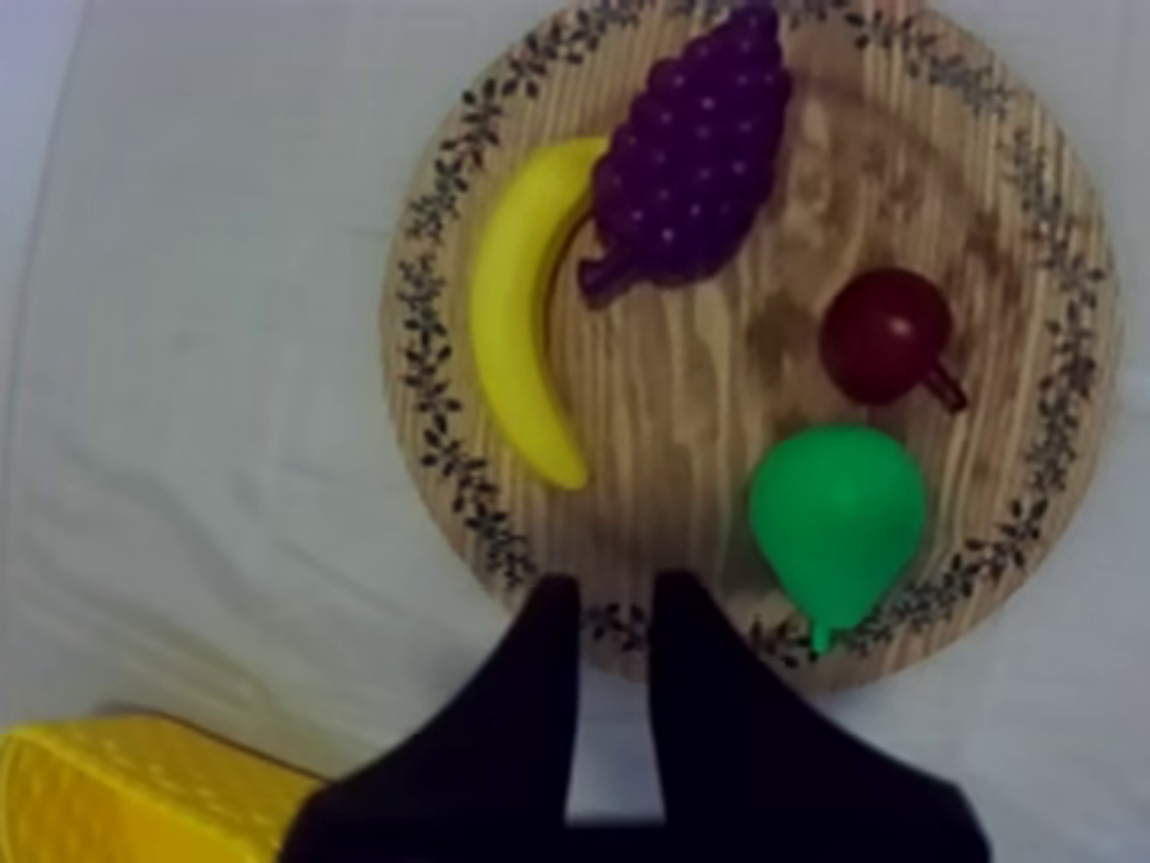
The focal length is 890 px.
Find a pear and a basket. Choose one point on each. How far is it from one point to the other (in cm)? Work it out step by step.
Pear: pixel (838, 517), depth ≈ 33.2 cm
Basket: pixel (129, 790), depth ≈ 35.6 cm
Offset across the image ≈ 34.5 cm
Depth offset = 35.6 − 33.2 = 2.4 cm
Straight-line distance = √(offset across the image² + depth offset²) = √(34.5² + 2.4²) = 34.6 cm
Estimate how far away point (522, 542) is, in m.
0.408
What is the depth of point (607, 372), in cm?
40.2
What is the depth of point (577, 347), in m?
0.405
